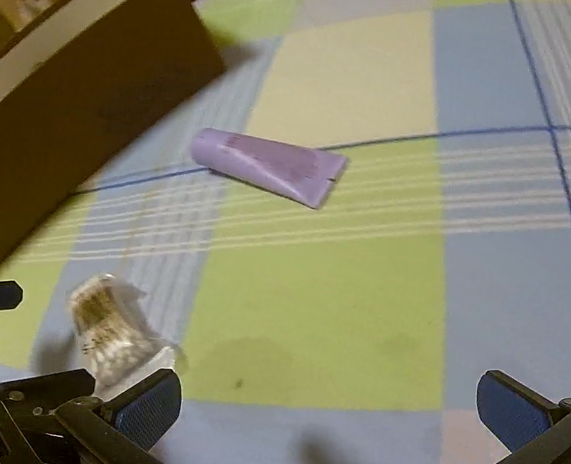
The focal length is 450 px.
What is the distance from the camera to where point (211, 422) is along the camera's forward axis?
0.734ft

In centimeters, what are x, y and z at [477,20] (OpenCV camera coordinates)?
(16.2, -18.8, 34.2)

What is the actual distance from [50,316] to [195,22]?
0.279 metres

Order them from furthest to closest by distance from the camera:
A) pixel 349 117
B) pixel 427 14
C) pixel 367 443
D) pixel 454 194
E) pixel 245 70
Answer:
1. pixel 245 70
2. pixel 427 14
3. pixel 349 117
4. pixel 454 194
5. pixel 367 443

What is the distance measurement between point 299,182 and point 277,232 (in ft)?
0.118

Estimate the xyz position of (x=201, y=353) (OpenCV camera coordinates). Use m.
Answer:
(-0.049, 0.069, 0.252)

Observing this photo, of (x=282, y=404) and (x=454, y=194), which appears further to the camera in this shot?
(x=454, y=194)

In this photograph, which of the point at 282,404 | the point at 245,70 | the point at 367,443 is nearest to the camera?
the point at 367,443

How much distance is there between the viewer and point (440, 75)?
316 mm

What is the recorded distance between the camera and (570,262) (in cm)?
20.1

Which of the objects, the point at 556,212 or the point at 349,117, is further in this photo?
the point at 349,117

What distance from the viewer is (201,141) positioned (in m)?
0.324

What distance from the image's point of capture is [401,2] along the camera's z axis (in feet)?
1.303

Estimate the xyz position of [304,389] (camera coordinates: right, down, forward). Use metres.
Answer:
(0.009, 0.078, 0.217)

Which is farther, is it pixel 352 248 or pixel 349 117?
pixel 349 117

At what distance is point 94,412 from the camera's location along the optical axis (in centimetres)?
8.7

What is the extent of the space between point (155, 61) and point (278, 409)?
0.314m

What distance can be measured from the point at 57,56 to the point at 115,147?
4.36 inches

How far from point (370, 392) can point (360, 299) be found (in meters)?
0.052

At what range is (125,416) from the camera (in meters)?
0.095

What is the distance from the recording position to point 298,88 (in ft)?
1.197

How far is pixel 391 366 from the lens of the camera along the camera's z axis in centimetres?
20.8

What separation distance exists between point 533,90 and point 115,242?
0.333 m
